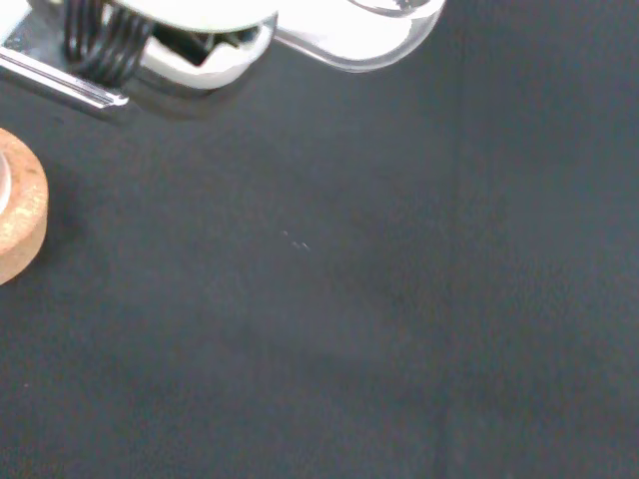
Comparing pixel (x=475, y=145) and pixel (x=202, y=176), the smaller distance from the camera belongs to pixel (x=202, y=176).
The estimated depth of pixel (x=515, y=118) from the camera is fifty-two centimetres.
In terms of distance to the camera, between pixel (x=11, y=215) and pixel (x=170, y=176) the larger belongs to pixel (x=170, y=176).
